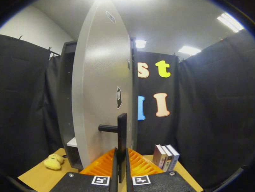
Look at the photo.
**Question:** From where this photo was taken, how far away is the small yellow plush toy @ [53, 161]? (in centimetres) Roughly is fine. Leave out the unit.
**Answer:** 44

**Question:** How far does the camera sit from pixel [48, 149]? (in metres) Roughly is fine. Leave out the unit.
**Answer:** 0.75

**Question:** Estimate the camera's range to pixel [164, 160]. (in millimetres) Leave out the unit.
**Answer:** 442

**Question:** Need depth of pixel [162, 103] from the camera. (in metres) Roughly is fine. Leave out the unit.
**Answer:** 1.08

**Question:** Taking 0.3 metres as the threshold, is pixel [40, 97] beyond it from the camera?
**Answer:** yes

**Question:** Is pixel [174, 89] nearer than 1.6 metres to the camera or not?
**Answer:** yes

